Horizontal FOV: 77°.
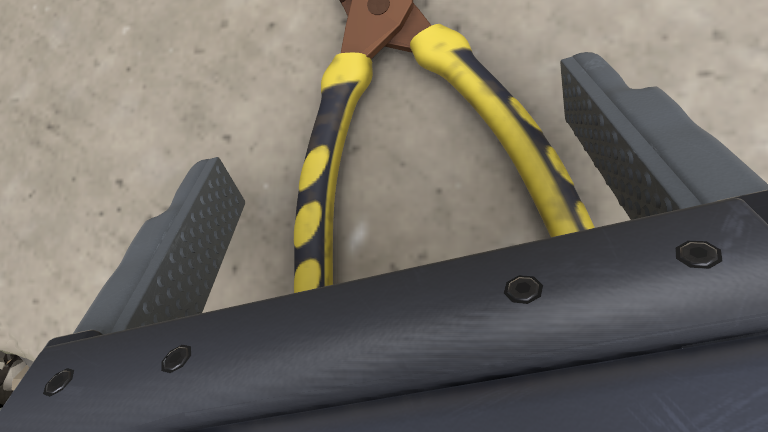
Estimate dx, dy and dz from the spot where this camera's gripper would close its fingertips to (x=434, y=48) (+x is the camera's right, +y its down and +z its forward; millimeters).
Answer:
(18, -39, 29)

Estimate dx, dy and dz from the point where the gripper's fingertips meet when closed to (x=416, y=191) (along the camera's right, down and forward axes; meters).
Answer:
(0.012, 0.015, 0.040)

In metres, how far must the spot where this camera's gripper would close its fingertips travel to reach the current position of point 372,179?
0.05

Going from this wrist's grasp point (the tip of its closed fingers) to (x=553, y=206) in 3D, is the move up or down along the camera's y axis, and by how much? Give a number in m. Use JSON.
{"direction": "down", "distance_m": 0.022}

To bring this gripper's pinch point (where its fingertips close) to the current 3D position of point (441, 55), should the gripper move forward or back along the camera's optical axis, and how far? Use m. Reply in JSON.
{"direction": "forward", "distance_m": 0.029}

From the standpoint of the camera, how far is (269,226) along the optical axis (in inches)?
8.12

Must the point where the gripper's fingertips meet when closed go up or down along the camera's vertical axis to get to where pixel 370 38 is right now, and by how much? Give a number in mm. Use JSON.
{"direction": "up", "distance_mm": 46}

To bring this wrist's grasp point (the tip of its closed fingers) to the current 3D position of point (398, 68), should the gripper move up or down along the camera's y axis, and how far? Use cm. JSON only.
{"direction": "up", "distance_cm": 3.7}

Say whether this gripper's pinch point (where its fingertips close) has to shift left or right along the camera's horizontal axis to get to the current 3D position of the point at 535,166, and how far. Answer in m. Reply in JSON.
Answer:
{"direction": "right", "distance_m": 0.053}

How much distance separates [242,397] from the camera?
6.1 cm

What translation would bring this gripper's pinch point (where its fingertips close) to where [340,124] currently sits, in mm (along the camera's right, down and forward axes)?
(-18, -11, 37)

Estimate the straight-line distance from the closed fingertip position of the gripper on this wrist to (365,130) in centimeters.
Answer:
5.0

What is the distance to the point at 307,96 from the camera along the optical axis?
0.21 m

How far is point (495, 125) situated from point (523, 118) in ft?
0.03

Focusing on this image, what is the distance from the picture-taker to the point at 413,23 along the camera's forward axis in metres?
0.19

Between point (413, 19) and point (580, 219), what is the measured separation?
10.2 cm

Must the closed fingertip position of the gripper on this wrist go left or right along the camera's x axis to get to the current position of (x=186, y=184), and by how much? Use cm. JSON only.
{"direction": "left", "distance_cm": 6.1}

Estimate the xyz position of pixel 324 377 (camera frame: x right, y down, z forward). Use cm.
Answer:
(-0.7, 2.0, 6.0)

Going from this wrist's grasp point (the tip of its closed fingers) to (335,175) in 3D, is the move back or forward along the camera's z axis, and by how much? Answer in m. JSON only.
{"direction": "forward", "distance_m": 0.040}
